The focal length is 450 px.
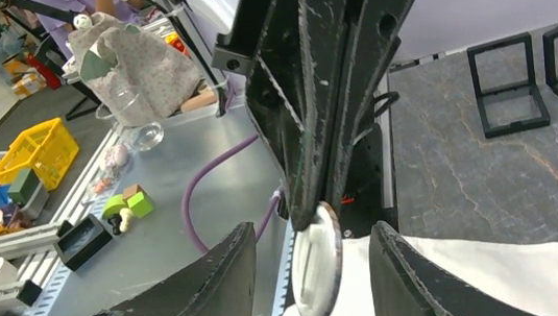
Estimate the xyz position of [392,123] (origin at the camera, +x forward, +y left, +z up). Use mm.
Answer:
(591, -152, 45)

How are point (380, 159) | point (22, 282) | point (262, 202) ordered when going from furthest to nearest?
point (22, 282), point (262, 202), point (380, 159)

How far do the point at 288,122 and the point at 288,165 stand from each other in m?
0.024

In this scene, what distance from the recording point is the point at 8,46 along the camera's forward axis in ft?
14.023

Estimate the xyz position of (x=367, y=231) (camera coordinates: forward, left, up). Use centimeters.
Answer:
(46.8, -9.4, -7.7)

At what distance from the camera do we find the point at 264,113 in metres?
0.208

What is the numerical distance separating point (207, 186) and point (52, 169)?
89.97 inches

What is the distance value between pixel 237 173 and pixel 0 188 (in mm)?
2371

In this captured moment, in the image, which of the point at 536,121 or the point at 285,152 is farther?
the point at 536,121

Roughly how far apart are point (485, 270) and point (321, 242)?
0.287 meters

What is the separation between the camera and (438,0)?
0.679 m

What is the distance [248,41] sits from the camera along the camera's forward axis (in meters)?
0.215

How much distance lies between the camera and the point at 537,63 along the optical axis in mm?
548

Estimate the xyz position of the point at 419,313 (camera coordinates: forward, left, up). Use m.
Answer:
(0.072, -0.024, -0.026)

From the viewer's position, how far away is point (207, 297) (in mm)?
84

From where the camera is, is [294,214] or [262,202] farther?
[262,202]

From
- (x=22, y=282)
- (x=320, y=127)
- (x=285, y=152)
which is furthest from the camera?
(x=22, y=282)

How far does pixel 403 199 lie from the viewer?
48.6 centimetres

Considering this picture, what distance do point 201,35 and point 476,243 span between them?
55.6 cm

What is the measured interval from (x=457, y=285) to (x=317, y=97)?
0.091m

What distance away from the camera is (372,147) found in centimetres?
56.1

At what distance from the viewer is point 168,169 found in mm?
746

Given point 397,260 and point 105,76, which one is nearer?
point 397,260
